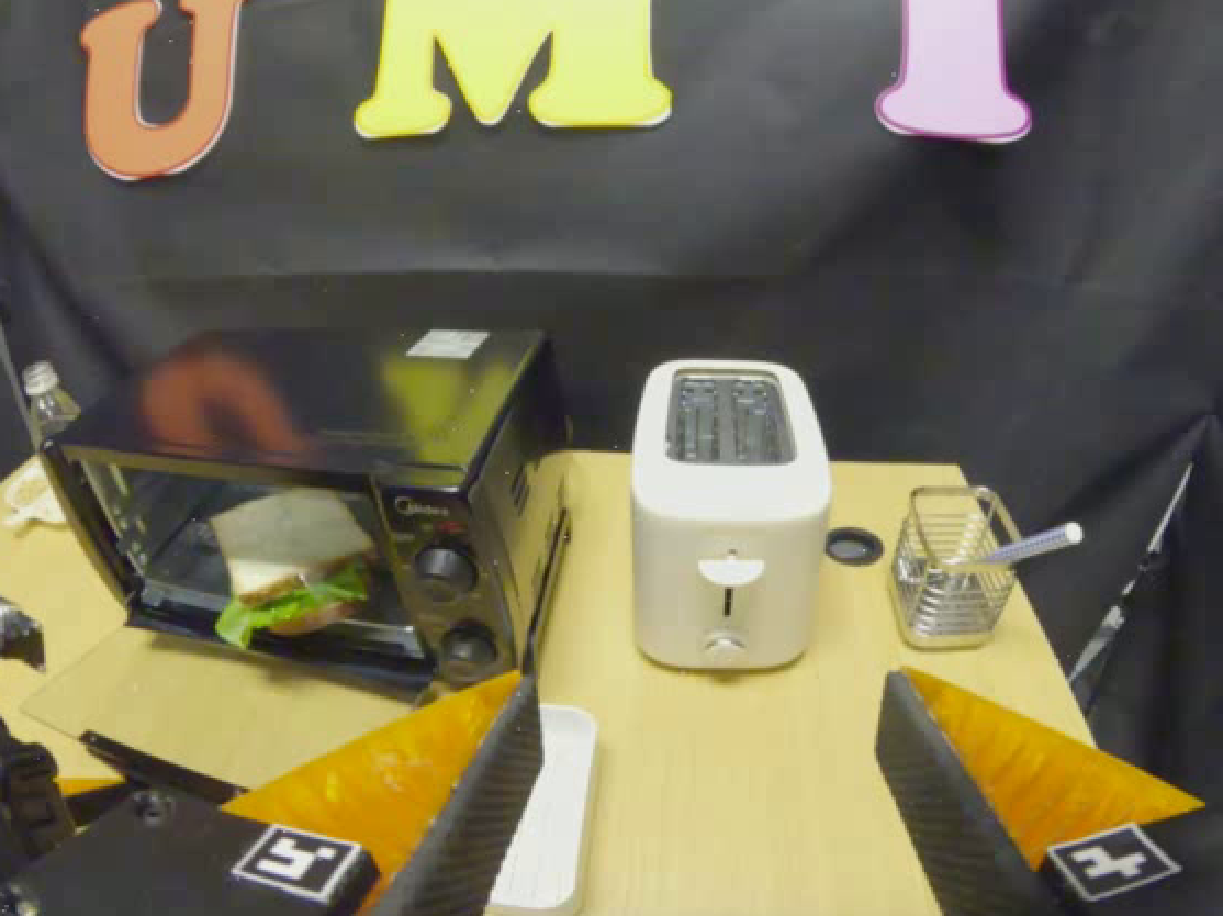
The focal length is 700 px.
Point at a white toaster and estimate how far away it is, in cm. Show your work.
Position in the image: (732, 477)
Endpoints: (633, 514), (828, 514)
Apparent span = 828 - 633 = 195 px
Real span ~ 11.0 cm
Distance = focal length * real span / apparent span = 700 * 11.0 / 195 = 39.5 cm
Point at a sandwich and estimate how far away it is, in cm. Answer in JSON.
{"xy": [293, 543], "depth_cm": 43.1}
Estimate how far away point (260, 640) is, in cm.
39.4
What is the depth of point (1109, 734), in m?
0.854
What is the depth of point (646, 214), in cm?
70.8
